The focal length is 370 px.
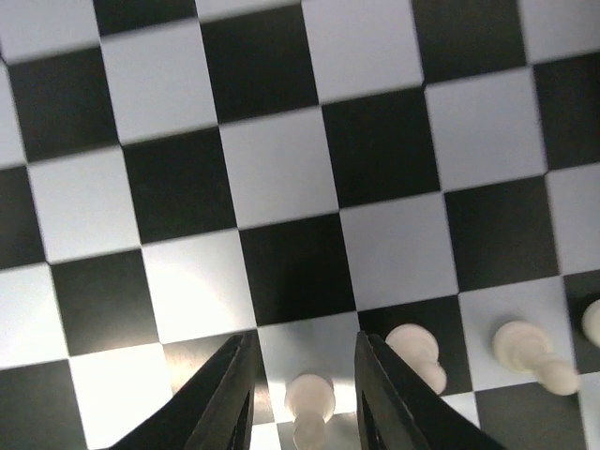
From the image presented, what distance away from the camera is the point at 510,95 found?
0.355 ft

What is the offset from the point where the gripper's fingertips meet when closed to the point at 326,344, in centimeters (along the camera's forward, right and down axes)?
(1.9, 0.7, 0.3)

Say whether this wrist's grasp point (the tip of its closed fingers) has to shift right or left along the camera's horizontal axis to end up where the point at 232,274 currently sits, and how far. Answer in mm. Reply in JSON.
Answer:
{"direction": "left", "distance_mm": 22}

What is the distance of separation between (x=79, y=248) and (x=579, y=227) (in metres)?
0.156

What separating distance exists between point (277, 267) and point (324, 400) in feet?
0.137

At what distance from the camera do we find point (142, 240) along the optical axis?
11.5 cm

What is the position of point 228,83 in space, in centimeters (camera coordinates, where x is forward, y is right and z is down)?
(11.1, -2.1, -4.3)

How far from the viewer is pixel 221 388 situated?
0.068 metres

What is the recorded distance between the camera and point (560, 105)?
10.8 centimetres

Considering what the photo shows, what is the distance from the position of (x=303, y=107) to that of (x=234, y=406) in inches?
3.27

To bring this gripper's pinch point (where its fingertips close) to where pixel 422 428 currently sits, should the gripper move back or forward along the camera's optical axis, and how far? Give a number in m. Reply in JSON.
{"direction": "back", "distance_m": 0.041}

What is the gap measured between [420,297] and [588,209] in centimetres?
5.7

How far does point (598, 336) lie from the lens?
0.107 metres

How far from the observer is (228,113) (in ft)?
0.367

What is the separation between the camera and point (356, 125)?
0.110m

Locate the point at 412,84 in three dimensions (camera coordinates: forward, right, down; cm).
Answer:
(10.9, 3.4, -4.2)

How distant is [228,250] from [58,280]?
0.057 m

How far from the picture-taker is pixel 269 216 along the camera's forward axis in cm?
11.3

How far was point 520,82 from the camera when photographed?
0.354 feet

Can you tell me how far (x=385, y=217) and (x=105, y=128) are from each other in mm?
91

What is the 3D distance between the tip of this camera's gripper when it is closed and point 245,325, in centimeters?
2.7

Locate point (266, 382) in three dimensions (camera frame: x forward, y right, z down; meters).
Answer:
(0.116, -0.010, 0.050)
